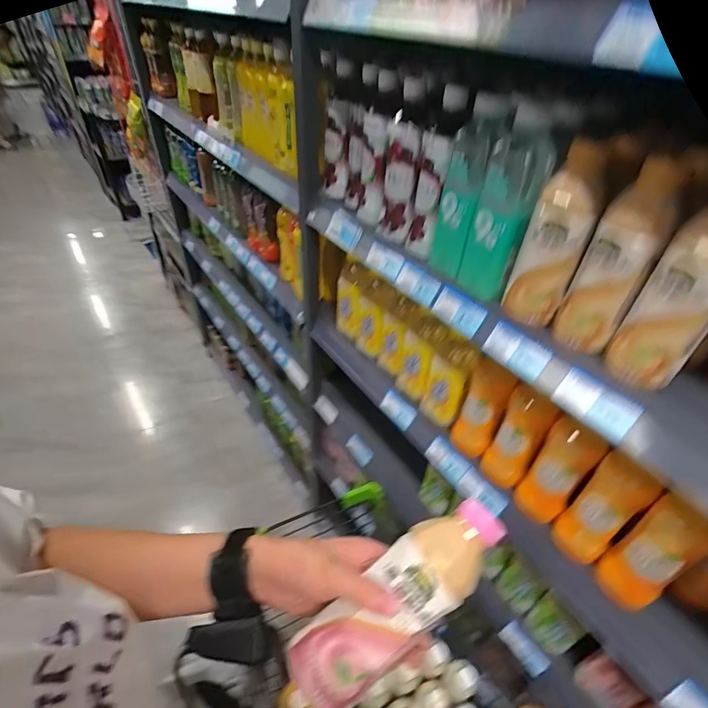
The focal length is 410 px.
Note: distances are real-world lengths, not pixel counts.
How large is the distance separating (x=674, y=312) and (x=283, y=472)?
1716mm

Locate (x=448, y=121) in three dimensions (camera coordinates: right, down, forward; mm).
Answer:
(124, -305, 537)

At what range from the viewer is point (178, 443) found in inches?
82.85

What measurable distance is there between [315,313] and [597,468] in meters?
0.73

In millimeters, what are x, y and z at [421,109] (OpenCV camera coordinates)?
(94, -337, 566)

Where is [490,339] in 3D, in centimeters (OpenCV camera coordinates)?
(17.3, -1.8, 52.0)

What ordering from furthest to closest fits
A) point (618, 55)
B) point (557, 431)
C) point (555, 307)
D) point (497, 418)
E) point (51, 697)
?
point (497, 418) → point (557, 431) → point (555, 307) → point (618, 55) → point (51, 697)

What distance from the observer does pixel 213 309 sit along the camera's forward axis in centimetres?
206.4

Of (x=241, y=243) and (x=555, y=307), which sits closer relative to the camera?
(x=555, y=307)

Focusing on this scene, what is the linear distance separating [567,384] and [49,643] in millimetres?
478

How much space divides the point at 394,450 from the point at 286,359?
1.396 feet

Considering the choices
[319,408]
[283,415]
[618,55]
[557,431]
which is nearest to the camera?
[618,55]

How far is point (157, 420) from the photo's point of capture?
2201 mm

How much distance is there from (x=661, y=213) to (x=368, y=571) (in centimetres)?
41.2

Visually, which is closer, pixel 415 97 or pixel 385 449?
pixel 415 97

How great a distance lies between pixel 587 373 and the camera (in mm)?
444

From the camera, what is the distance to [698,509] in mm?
430

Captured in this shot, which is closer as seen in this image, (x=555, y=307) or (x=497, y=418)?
(x=555, y=307)

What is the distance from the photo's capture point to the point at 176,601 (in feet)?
1.17

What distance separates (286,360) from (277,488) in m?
0.72

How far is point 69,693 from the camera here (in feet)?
0.72

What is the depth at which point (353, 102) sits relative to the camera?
70.7cm

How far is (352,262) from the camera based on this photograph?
0.78 meters
